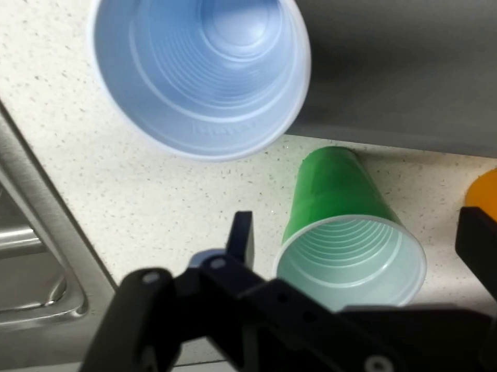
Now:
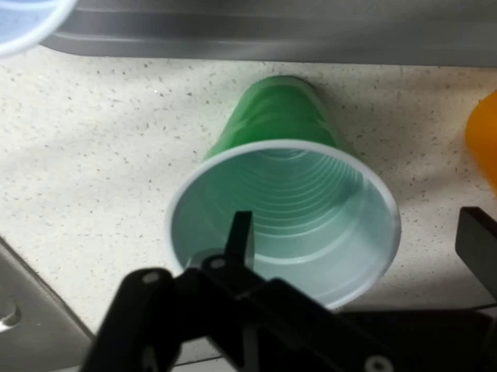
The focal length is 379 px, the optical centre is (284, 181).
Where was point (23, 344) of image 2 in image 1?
[81, 333]
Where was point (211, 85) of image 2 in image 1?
[283, 148]
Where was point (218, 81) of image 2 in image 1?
[289, 145]
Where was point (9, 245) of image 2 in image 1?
[95, 250]
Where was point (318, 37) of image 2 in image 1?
[369, 125]
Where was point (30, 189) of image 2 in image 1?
[126, 209]
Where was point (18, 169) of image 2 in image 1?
[122, 194]
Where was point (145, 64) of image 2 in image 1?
hidden
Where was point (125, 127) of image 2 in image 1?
[212, 171]
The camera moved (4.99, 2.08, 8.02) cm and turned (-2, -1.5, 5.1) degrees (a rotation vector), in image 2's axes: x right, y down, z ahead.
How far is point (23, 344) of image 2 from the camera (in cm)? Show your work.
Same point in image 1: (81, 333)
Lens distortion: small
With the camera's turn undone = (81, 333) rotated by (2, 1.5, -5.1) degrees = (110, 332)
Shift in x = 110 − 23 = 87 px
Pixels from centre = 110 − 284 = -174 px
Depth = (focal length × move right − pixels from centre × move ahead) / shift = (379 × 4.99 − (-174) × 8.02) / 87 = (1891.21 − (-1395.48)) / 87 = 3286.69 / 87 = 37.8 cm
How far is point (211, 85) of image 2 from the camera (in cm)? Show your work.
Same point in image 1: (283, 148)
Lens distortion: small
With the camera's turn undone = (283, 148) rotated by (2, 1.5, -5.1) degrees = (289, 134)
Shift in x = 289 − 211 = 78 px
Pixels from centre = 289 − 284 = 5 px
Depth = (focal length × move right − pixels from centre × move ahead) / shift = (379 × 4.99 − 5 × 8.02) / 78 = (1891.21 − 40.1) / 78 = 1851.11 / 78 = 23.7 cm
